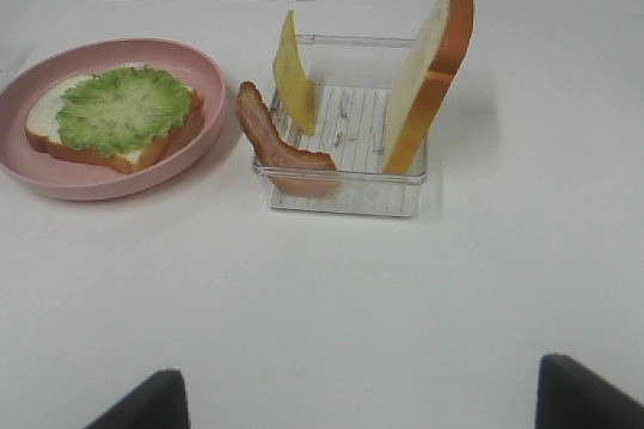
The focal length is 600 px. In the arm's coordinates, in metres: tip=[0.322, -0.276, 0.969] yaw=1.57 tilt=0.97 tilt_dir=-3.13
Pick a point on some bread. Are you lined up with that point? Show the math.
Bread: at (440, 46)
Spot straight below the gripper: below the picture
Error right in the picture ~ 0.063 m
Error up in the picture ~ 0.309 m
Picture right, in the arm's axes = (cos(yaw), sin(yaw)) = (cos(1.57), sin(1.57)) = (0.001, 1.000)
Picture up, in the arm's axes = (-sin(yaw), cos(yaw)) = (-1.000, 0.001)
Move = error right * picture right + error up * picture up = 0.063 * (0.001, 1.000) + 0.309 * (-1.000, 0.001) = (-0.309, 0.063) m
Goal = tip + move = (0.322, -0.276) + (-0.309, 0.063) = (0.013, -0.213) m
Distance to move = sqrt((-0.309)**2 + 0.063**2) = 0.315 m
Lined up (within 0.02 m)? 0.315 >= 0.02, so no
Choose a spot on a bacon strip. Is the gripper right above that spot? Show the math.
Bacon strip: at (275, 153)
Spot straight below the gripper: below the picture
Error right in the picture ~ -0.057 m
Error up in the picture ~ 0.276 m
Picture right, in the arm's axes = (cos(yaw), sin(yaw)) = (cos(1.57), sin(1.57)) = (0.001, 1.000)
Picture up, in the arm's axes = (-sin(yaw), cos(yaw)) = (-1.000, 0.001)
Move = error right * picture right + error up * picture up = -0.057 * (0.001, 1.000) + 0.276 * (-1.000, 0.001) = (-0.276, -0.057) m
Goal = tip + move = (0.322, -0.276) + (-0.276, -0.057) = (0.046, -0.333) m
Distance to move = sqrt((-0.276)**2 + (-0.057)**2) = 0.282 m
Lined up (within 0.02 m)? 0.282 >= 0.02, so no
